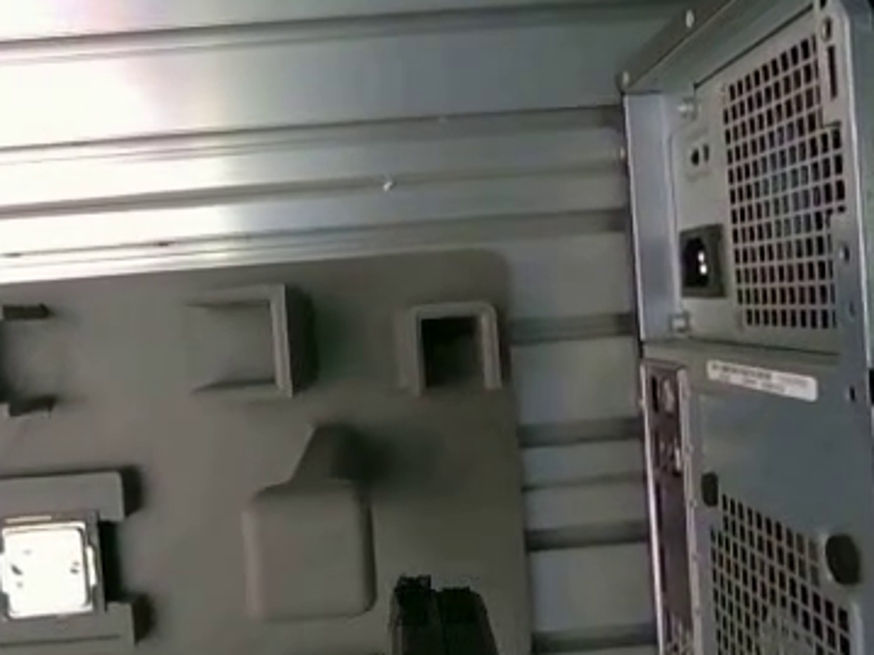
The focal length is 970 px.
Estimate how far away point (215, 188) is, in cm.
36.4
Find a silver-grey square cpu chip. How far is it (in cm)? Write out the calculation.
Position in the image: (49, 570)
Endpoints: (47, 519), (47, 617)
Size in pixels = 617 - 519 = 98 px
True size ≈ 3.5 cm
Depth = focal length · true size / size in pixels = 970 · 3.5 / 98 = 34.6 cm
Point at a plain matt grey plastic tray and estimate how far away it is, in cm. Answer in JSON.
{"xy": [354, 364], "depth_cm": 35.9}
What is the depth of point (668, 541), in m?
0.339
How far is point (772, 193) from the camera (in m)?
0.267
